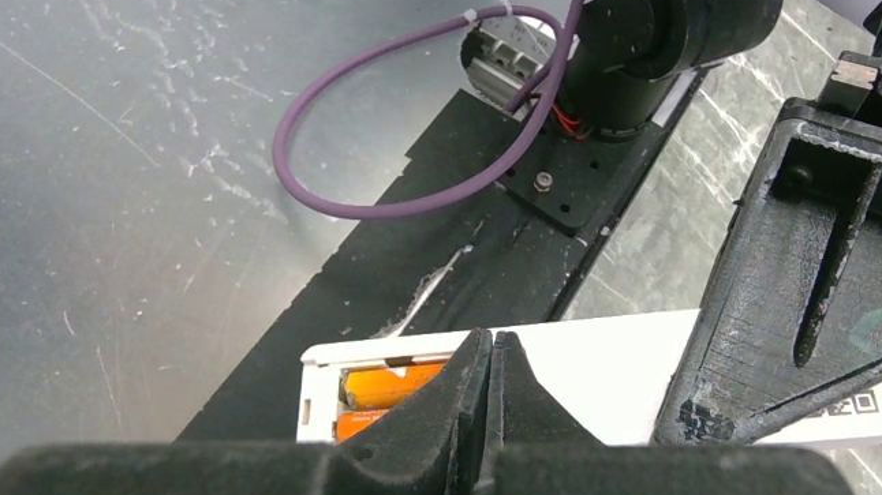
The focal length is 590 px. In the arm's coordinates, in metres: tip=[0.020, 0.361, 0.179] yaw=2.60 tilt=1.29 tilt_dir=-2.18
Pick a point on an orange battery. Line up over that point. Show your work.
Orange battery: at (376, 389)
Spot straight below the gripper: (429, 439)
Gap right in the image ≈ -0.027 m
Gap up in the image ≈ -0.009 m (measured in the arm's xy plane; from this camera angle, the point appears above the landing spot)
Image right, in the arm's axes = (cos(yaw), sin(yaw)) = (cos(2.60), sin(2.60)) = (-0.857, 0.516)
Image up, in the arm's axes = (-sin(yaw), cos(yaw)) = (-0.516, -0.857)
Move = gap right × image right + gap up × image up = -0.027 × (-0.857, 0.516) + (-0.009) × (-0.516, -0.857) = (0.028, -0.006) m
New position = tip + move = (0.020, 0.361) + (0.028, -0.006) = (0.048, 0.355) m
Length of the move = √(0.028² + (-0.006)²) = 0.029 m
Lined up before moving (within 0.02 m)? 0.029 ≥ 0.02, so no
